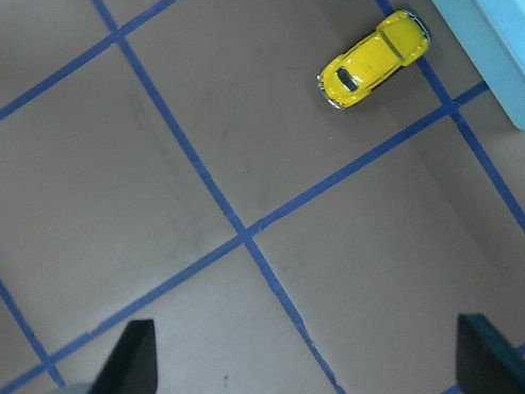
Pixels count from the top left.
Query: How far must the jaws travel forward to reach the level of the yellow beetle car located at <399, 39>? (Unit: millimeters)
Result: ~305 millimeters
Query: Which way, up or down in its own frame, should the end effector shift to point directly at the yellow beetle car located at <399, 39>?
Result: up
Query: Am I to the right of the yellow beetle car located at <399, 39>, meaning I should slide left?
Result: nope
